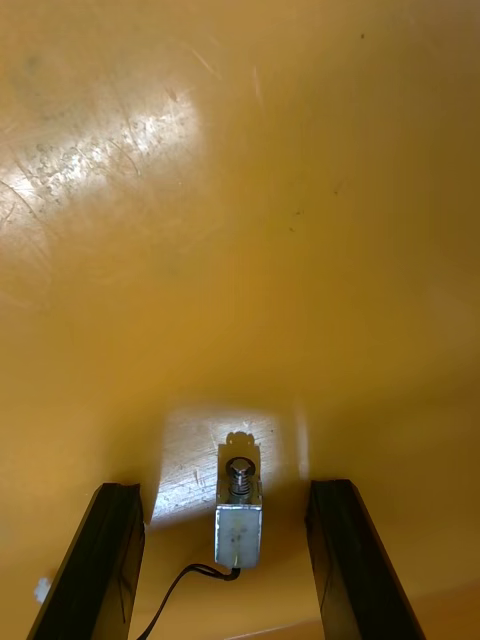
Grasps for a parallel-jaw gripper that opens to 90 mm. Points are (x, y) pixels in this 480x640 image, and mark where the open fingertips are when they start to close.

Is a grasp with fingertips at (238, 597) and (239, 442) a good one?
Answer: No

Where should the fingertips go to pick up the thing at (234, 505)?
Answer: [[172, 519], [303, 527]]

